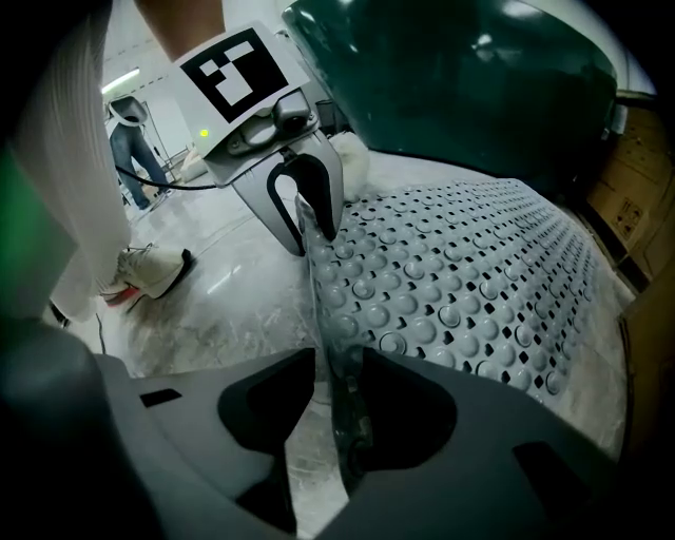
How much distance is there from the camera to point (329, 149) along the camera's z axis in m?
0.14

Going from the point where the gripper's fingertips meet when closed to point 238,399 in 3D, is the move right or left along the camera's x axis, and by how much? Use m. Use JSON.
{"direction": "left", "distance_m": 0.026}

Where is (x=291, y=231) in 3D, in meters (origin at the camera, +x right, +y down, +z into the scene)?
(-0.047, -0.038, 0.152)

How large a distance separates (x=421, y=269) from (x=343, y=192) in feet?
0.38

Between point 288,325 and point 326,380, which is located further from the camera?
point 288,325

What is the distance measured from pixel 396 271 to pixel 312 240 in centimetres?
10.8

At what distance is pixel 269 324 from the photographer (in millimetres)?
143

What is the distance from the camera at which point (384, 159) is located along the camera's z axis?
17.21 inches

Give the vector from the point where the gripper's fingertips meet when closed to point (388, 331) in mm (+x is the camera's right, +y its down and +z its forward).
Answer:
(47, -3, 15)

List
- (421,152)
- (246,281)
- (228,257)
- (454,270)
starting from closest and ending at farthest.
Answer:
(454,270), (246,281), (228,257), (421,152)

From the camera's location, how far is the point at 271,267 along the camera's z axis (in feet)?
0.62

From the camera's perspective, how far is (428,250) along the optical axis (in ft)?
0.55

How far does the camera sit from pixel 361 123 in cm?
45.4

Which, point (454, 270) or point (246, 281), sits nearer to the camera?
point (454, 270)

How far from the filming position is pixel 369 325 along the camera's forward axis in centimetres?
12.8

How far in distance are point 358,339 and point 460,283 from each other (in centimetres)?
11.4

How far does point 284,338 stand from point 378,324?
0.273ft

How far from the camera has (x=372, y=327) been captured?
126 mm

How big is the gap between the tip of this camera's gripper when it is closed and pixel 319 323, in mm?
33

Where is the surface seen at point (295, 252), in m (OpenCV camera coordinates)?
(-0.045, -0.018, 0.165)

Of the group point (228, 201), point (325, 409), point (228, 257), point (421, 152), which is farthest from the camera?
point (421, 152)

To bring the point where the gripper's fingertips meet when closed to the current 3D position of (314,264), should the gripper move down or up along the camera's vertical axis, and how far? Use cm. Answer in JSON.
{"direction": "up", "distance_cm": 6.0}

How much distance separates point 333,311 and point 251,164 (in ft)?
0.49

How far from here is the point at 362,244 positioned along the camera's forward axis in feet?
0.62

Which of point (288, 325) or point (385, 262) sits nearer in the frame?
point (288, 325)

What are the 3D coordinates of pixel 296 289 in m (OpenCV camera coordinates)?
(-0.044, 0.021, 0.165)
